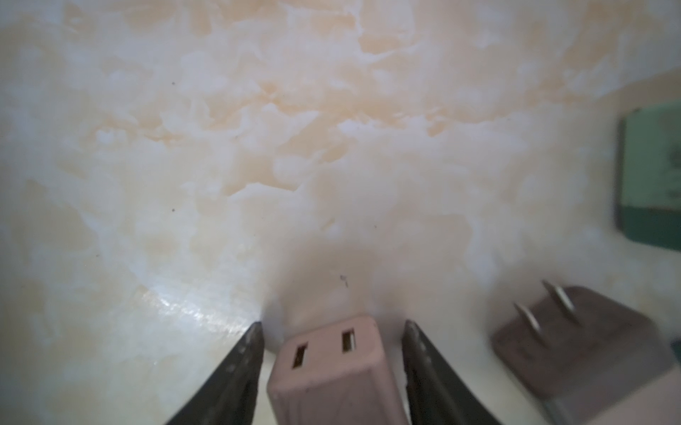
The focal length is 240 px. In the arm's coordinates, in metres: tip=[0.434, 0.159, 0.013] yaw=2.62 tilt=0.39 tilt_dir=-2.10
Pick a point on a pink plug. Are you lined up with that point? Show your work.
Pink plug: at (331, 372)
Spot straight below the gripper: (336, 344)
Error right in the picture ≈ -0.002 m
Error up in the picture ≈ 0.009 m (as if seen from straight overhead; perspective puts the point's pixel below the landing spot)
Picture right, in the arm's axes = (cos(yaw), sin(yaw)) = (cos(2.62), sin(2.62)) = (-0.867, 0.498)
Picture up, in the arm's axes = (-sin(yaw), cos(yaw)) = (-0.498, -0.867)
Move = error right · picture right + error up · picture up = -0.002 · (-0.867, 0.498) + 0.009 · (-0.498, -0.867) = (-0.003, -0.009) m
Target = tip + move = (0.434, 0.159) + (-0.003, -0.009) = (0.431, 0.150) m
Length of the move = √((-0.003)² + (-0.009)²) = 0.009 m
Lined up (within 0.02 m)? 0.009 < 0.02, so yes
